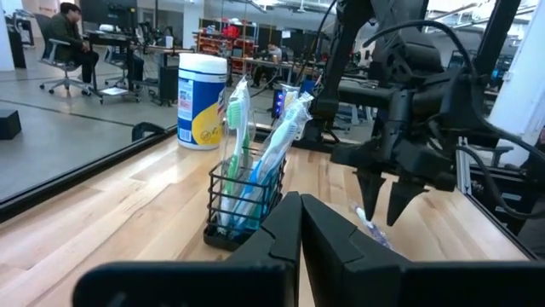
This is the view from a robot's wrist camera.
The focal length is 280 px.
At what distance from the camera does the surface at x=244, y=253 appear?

6.2 centimeters

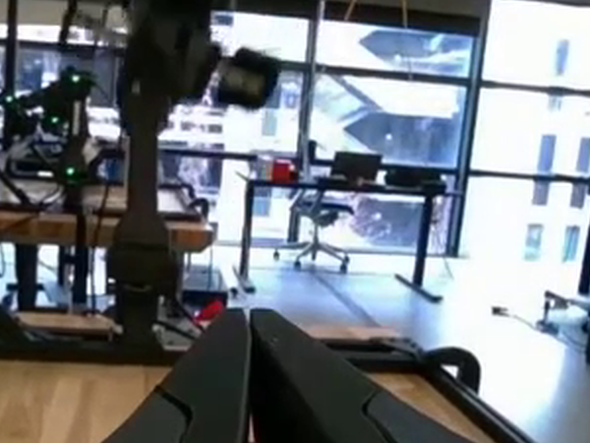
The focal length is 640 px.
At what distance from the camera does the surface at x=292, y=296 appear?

379.6 centimeters

